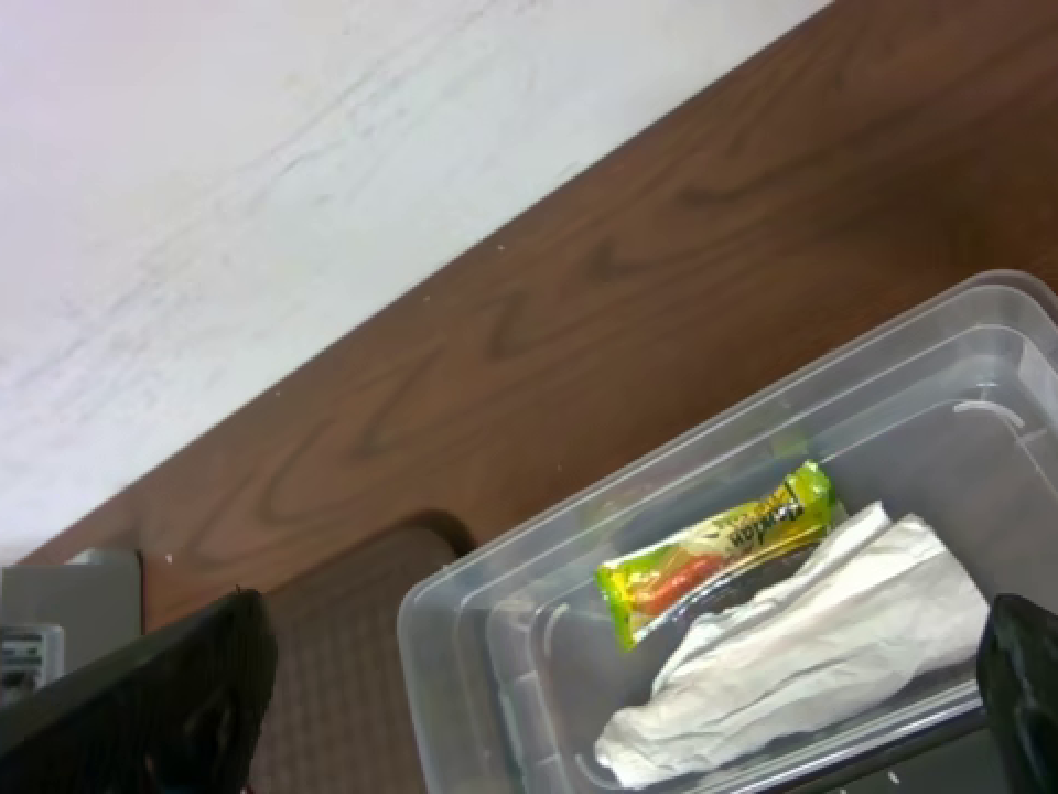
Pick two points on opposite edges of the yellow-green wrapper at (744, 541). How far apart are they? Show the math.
Real size ≈ 12.9 cm
Edges: (611, 609), (834, 495)
Size in the image = √((834 - 611)² + (609 - 495)²) = 250 px
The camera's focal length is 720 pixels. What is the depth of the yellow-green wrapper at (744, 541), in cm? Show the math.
Depth = focal length · real size / size in the image = 720 · 12.9 / 250 = 37.2 cm
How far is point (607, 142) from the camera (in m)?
0.505
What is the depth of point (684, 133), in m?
0.487
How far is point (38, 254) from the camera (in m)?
0.439
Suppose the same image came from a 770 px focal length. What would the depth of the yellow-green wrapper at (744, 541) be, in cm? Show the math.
Depth = focal length · real size / size in the image = 770 · 12.9 / 250 = 39.7 cm
